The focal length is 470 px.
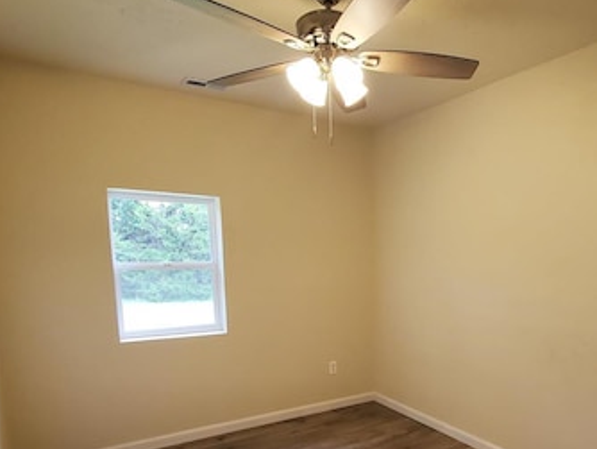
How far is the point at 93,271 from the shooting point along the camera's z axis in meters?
3.28

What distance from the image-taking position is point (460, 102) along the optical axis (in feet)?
10.6

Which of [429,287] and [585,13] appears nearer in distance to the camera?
[585,13]

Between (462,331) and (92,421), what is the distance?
8.37 ft

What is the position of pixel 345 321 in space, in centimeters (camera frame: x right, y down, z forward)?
(43, 86, 402)

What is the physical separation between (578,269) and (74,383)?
3155 millimetres

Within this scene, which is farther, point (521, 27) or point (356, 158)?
point (356, 158)

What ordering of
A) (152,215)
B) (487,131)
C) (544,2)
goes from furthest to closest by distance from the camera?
(152,215) → (487,131) → (544,2)

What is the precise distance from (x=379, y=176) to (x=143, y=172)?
5.94 feet

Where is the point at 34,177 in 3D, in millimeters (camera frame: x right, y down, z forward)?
(-1480, -220, 3189)

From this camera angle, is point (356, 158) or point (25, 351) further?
point (356, 158)

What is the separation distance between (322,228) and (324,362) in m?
1.15

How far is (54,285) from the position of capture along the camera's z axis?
3.19 meters

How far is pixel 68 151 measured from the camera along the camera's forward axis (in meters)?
3.27

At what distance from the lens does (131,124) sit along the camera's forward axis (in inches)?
135

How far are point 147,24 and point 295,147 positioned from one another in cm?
150

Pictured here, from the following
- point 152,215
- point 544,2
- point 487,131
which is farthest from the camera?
point 152,215

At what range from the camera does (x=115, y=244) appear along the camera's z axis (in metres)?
3.45

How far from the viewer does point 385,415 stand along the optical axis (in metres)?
3.68

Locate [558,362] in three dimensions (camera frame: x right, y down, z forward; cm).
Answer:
(150, 79, 237)

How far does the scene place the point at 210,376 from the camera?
3524 millimetres

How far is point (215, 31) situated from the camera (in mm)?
2590

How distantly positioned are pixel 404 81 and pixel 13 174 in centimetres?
236
